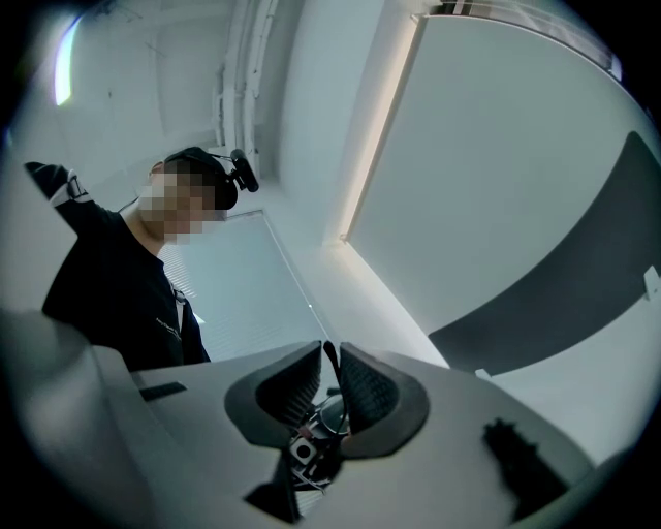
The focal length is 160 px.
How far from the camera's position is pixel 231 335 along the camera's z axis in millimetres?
635

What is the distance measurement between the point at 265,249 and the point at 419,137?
991 millimetres

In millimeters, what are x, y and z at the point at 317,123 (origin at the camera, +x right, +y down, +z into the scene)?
(-77, -736, 666)

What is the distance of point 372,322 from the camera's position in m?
0.770

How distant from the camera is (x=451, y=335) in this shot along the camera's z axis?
15.80 inches

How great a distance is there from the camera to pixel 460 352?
1.254ft

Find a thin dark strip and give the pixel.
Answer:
[332,355]

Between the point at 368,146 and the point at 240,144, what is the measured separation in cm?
117.0

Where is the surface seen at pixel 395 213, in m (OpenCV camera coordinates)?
(0.286, -0.221, 0.662)

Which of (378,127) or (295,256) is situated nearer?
(378,127)

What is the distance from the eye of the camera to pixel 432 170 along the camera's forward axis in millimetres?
456

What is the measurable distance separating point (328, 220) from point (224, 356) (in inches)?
35.10

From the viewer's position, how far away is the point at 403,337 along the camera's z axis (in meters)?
0.739

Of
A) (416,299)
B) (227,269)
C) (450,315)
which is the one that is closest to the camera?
(450,315)

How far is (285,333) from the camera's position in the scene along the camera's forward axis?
2.296 feet

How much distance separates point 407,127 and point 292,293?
93.8 centimetres

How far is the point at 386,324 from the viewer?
2.531 ft

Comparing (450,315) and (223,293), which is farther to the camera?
(223,293)
